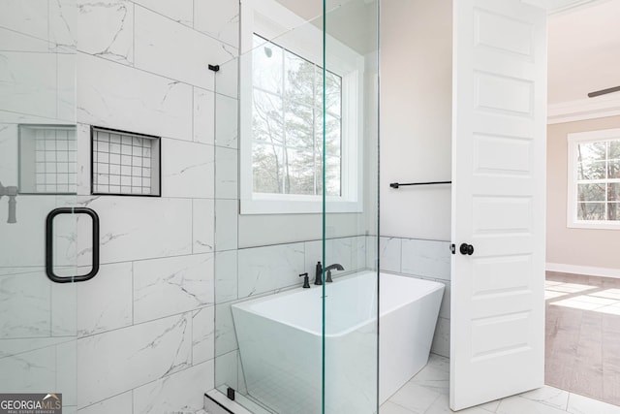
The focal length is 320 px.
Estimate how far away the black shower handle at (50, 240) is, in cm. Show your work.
Opposite edges: (72, 207), (72, 283)
Real size ≈ 26.1 cm
Apparent size = 283 - 207 = 76 px
Depth = focal length × real size / apparent size = 320 × 26.1 / 76 = 109.9 cm
